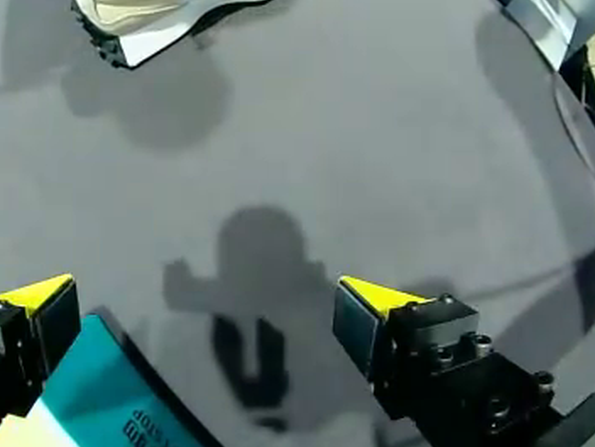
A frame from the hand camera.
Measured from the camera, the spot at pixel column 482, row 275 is 32.6 cm away.
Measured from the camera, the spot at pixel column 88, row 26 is 23.3 cm away.
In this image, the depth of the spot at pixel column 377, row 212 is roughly 31.3 cm.
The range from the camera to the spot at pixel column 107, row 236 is 27.0 cm.
